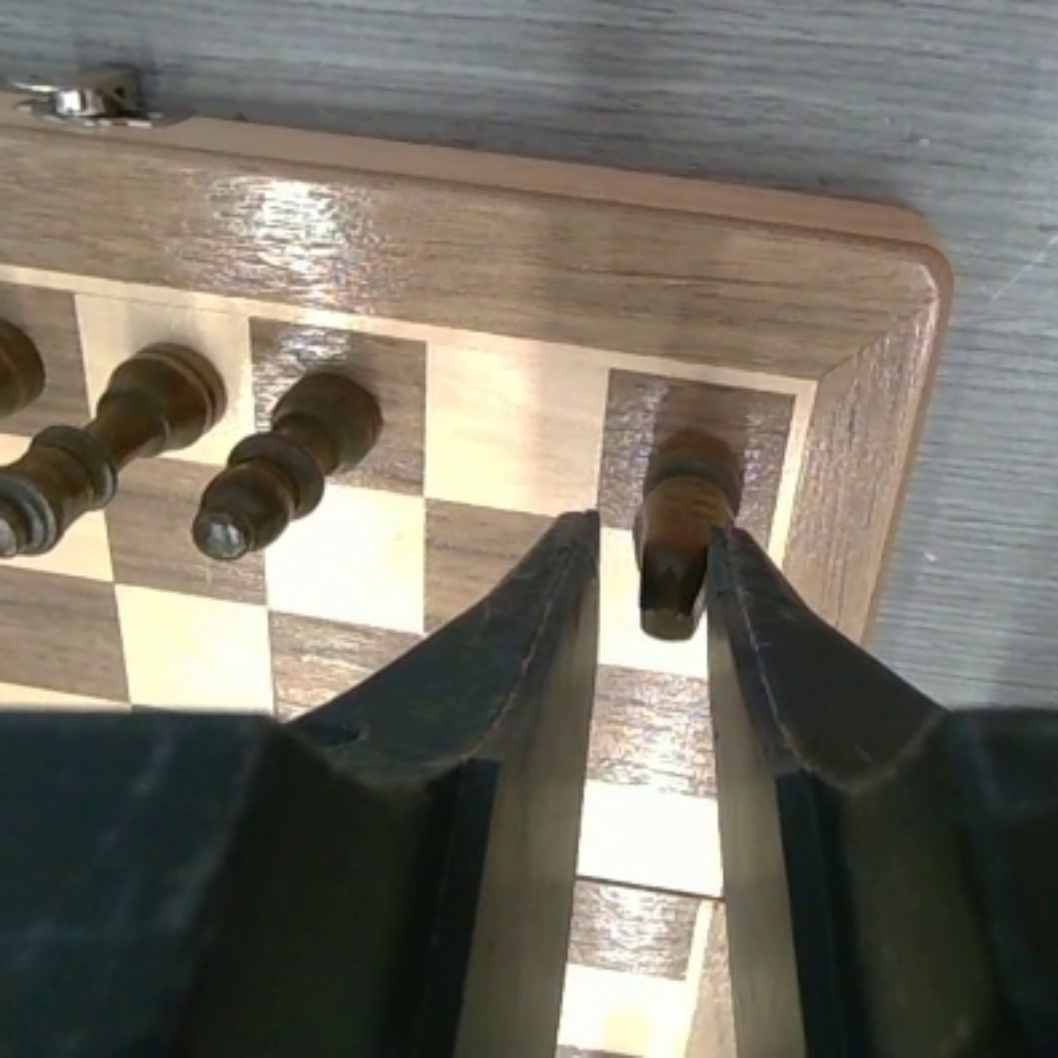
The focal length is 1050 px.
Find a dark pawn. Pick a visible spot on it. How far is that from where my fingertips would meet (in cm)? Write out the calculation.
Where the fingertips would meet: pixel (648, 540), depth ≈ 14.9 cm
Dark pawn: pixel (328, 421), depth ≈ 16.8 cm
Forward = object depth - fingertip depth = 16.8 - 14.9 = 1.9 cm
Right of the fingertips ≈ -5.2 cm
Down from the fingertips ≈ -1.7 cm
Total distance = √(forward² + right² + down²) = √(1.9² + (-5.2)² + (-1.7)²) = 5.8 cm
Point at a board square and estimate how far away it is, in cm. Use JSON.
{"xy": [49, 628], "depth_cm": 20.7}
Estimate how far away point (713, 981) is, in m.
0.232
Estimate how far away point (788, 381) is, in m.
0.170
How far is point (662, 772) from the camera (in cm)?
20.7
